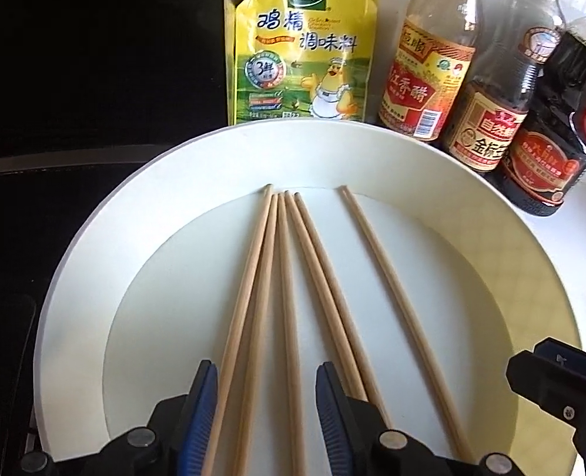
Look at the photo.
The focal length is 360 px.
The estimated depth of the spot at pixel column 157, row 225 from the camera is 21.6 cm.
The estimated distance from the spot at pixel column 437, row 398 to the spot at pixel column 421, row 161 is 15.5 cm.
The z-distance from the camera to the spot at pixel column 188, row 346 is 18.9 cm.
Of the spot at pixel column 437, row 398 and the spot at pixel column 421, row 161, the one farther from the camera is the spot at pixel column 421, row 161.
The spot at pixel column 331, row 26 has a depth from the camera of 28.3 cm.
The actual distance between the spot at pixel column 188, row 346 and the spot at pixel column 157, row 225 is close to 7.9 cm.
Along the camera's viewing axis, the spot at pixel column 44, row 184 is 28.4 cm out.
